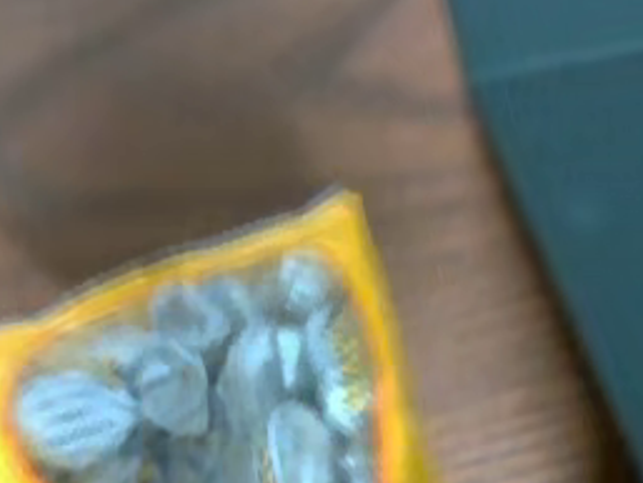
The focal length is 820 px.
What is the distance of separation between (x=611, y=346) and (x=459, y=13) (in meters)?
0.121

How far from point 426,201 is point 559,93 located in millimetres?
55

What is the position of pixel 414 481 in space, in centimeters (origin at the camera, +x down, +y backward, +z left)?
(6.8, -23.2, -2.6)

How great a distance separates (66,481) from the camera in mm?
216

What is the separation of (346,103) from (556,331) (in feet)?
0.320

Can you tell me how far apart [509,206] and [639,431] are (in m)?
0.087

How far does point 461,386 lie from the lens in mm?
252

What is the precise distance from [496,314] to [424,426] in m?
0.042

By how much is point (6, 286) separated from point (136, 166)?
2.17 inches

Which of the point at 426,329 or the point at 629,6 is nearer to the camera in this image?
the point at 426,329

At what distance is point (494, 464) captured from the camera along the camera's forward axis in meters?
0.249

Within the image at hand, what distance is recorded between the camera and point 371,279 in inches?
9.78

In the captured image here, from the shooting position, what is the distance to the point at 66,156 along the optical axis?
25.4cm

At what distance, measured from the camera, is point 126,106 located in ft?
0.847

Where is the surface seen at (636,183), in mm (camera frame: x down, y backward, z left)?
(-17, -244, -92)

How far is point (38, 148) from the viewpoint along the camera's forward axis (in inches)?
9.99

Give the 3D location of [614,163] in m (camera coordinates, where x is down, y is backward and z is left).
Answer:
(-0.023, -0.249, -0.087)

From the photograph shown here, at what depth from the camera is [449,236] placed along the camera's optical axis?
26.0cm

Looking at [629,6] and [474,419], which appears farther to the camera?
[629,6]

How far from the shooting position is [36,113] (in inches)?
10.06
